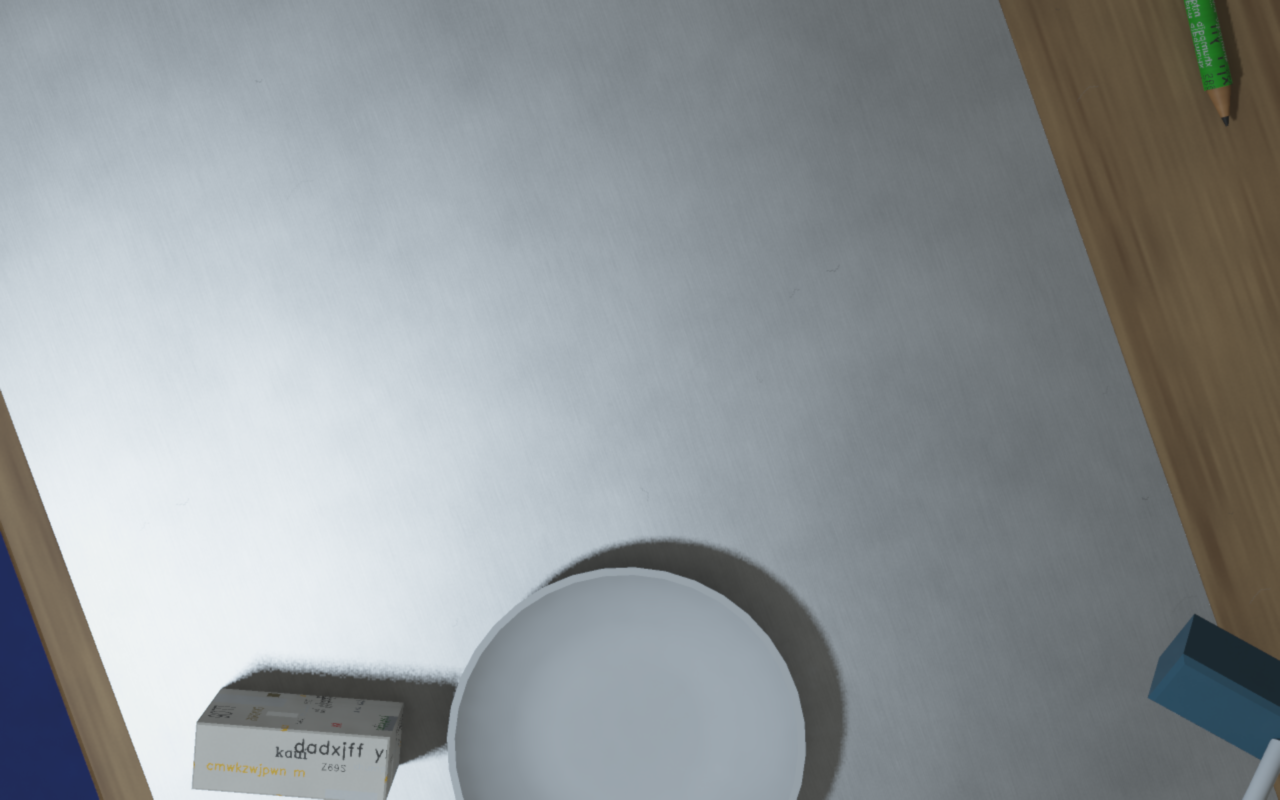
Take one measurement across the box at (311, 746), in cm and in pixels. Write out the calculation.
Actual size ≈ 7.9 cm
Edge pixels: (195, 738), (399, 753)
Size in pixels = √((399 - 195)² + (753 - 738)²) = 205 px
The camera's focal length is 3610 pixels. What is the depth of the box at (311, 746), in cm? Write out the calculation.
Depth = focal length · actual size / size in pixels = 3610 · 7.9 / 205 = 139.1 cm
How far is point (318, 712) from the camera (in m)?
1.42
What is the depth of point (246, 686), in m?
1.46
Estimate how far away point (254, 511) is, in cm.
145.3
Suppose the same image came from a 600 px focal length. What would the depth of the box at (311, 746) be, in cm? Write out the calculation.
Depth = focal length · actual size / size in pixels = 600 · 7.9 / 205 = 23.1 cm
